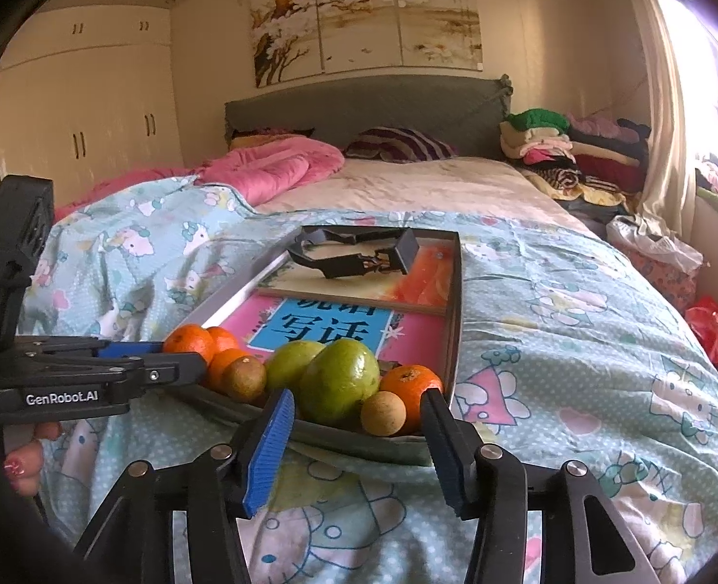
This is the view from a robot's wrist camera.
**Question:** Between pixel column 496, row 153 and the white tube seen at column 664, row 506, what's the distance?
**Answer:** No white tube visible.

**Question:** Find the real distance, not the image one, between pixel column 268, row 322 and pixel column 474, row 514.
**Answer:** 248 mm.

